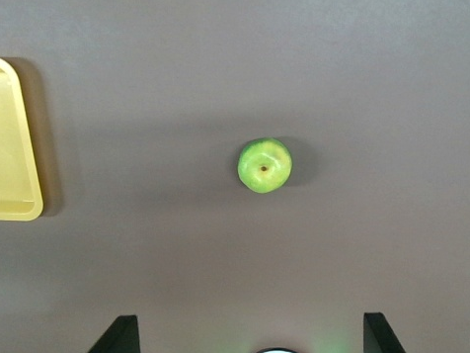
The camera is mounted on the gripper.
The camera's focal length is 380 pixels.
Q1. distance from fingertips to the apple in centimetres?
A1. 39.2 cm

